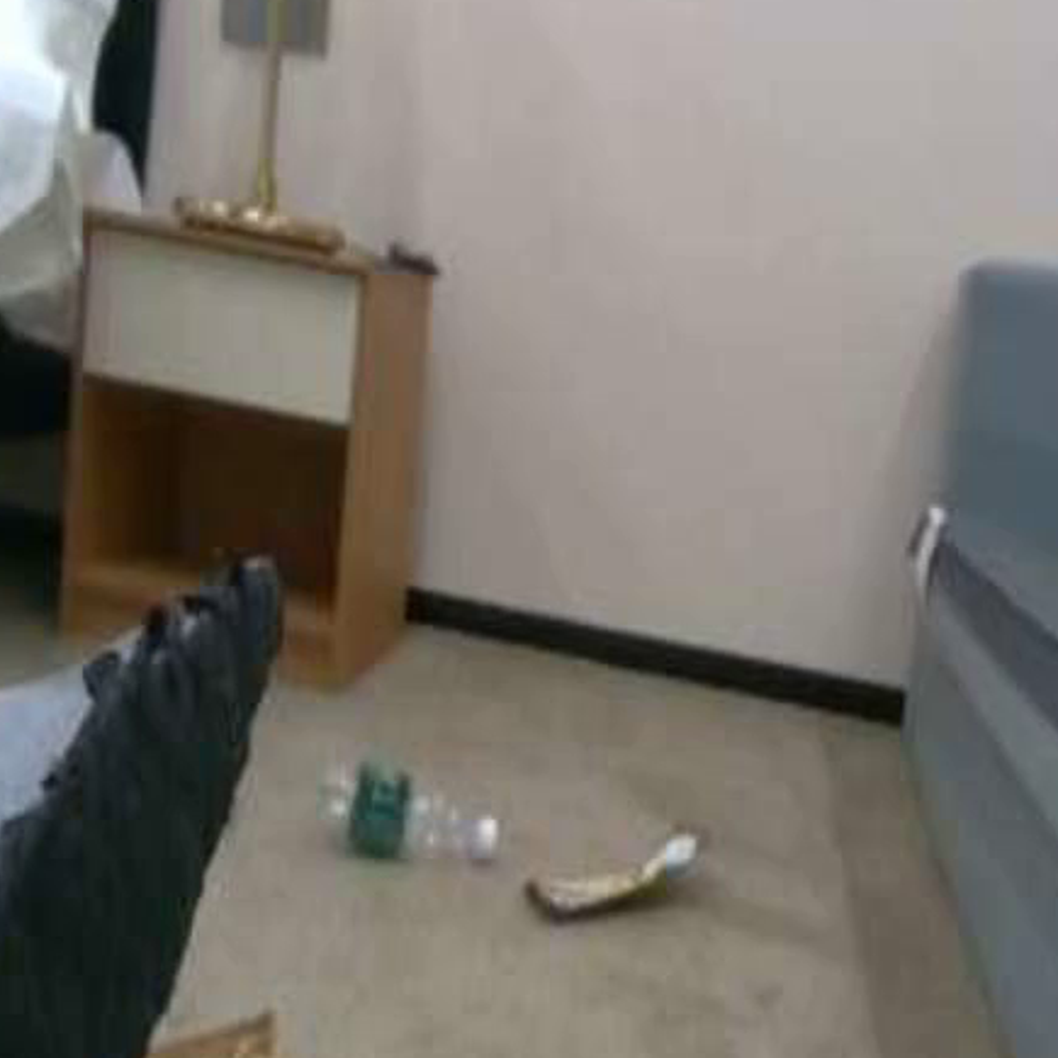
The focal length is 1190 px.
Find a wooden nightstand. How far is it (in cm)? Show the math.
Location: (249, 370)
Edge pixels: (69, 437), (418, 466)
Apparent size = √((418 − 69)² + (466 − 437)²) = 350 px
Actual size ≈ 48.8 cm
Distance from the camera = focal length × actual size / apparent size = 1190 × 48.8 / 350 = 165.9 cm
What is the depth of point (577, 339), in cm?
195.8
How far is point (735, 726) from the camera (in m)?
1.84
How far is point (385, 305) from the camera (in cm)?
166.4
